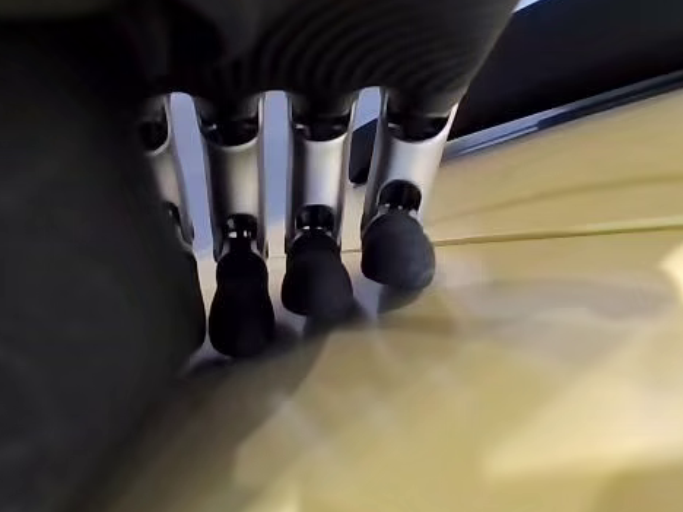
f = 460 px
How far off is the spot at pixel (187, 450) from the spot at pixel (613, 267), in mm? 94
What is the depth value of the spot at pixel (340, 61), in mm? 81
For this image, determine the depth of the spot at pixel (132, 123). Answer in mm. 62
Of the spot at pixel (187, 450) and the spot at pixel (282, 330), which is a longer way from the camera? spot at pixel (282, 330)
The spot at pixel (613, 282) — depth, in mm? 96
I want to know how far the spot at pixel (447, 67) is from the camera. Answer in mm. 87
